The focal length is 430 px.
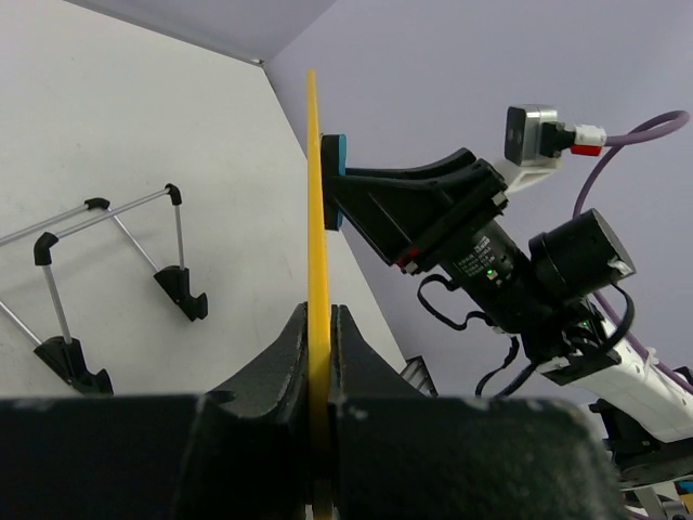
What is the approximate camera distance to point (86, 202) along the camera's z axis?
17.98 inches

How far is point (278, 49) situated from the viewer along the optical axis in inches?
36.72

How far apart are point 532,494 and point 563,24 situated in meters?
0.86

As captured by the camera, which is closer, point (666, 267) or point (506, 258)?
point (506, 258)

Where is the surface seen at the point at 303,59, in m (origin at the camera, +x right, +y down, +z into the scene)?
(-0.089, -0.448, 0.924)

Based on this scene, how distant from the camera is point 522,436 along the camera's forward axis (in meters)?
0.03

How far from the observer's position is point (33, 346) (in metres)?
0.36

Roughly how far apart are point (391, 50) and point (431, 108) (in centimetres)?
14.4

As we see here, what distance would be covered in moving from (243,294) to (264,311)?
0.04 meters

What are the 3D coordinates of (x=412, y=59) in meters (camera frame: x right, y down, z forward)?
(0.131, -0.397, 0.817)

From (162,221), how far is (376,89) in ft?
1.75

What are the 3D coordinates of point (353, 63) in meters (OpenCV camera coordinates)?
(0.019, -0.415, 0.873)

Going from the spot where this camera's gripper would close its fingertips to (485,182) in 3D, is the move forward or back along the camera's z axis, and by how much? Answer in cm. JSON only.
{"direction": "forward", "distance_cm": 14.4}

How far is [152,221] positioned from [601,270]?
1.561ft

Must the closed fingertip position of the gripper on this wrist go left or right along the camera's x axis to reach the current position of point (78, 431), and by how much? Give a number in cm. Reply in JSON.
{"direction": "left", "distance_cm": 1.6}

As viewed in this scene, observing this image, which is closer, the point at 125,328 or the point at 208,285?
the point at 125,328

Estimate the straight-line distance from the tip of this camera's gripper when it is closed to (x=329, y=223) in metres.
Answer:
0.19

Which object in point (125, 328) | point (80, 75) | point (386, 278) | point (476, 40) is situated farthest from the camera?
point (386, 278)

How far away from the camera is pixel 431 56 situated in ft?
2.62

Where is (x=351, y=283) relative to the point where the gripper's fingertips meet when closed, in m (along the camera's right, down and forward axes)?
(0.019, 0.019, 0.687)

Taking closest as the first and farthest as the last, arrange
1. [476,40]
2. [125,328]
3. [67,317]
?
1. [67,317]
2. [125,328]
3. [476,40]

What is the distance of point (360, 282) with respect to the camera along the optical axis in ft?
2.84

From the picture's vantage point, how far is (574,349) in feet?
1.14

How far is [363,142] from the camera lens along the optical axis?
0.89 m

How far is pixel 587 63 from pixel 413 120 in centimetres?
30.5

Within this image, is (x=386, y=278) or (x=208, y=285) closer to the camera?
(x=208, y=285)

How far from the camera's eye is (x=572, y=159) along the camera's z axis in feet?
2.36
